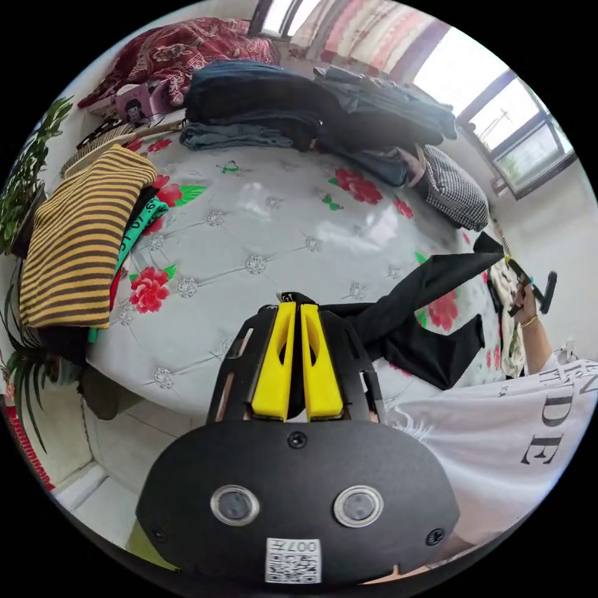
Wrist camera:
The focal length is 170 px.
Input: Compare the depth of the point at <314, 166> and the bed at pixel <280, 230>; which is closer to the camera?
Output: The bed at pixel <280, 230>.
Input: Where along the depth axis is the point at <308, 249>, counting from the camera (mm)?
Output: 292mm.
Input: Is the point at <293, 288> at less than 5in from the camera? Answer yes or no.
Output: No.
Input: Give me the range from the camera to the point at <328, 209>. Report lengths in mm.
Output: 328mm.
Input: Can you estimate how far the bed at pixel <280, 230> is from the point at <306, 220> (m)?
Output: 0.056m.
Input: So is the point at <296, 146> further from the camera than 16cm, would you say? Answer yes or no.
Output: Yes.
